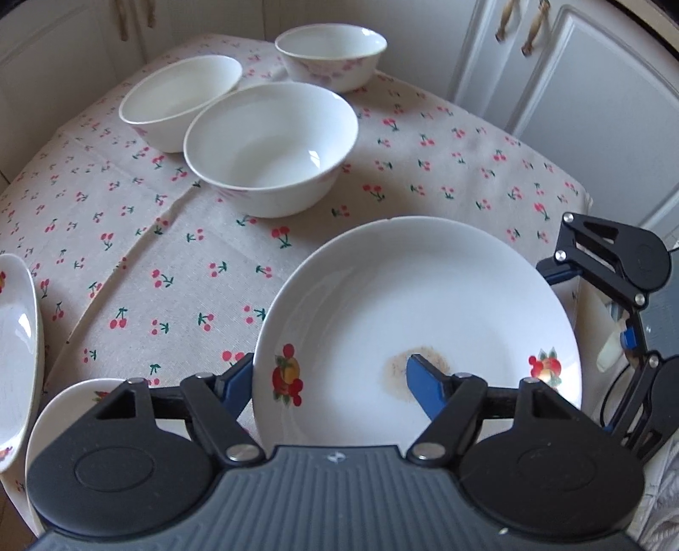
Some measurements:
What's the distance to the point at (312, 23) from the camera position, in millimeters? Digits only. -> 601
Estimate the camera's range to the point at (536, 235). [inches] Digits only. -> 8.5
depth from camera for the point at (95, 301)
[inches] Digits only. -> 6.9
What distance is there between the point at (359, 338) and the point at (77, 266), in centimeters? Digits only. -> 22.1
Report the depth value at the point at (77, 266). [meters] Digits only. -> 0.186
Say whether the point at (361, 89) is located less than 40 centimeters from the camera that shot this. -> Yes
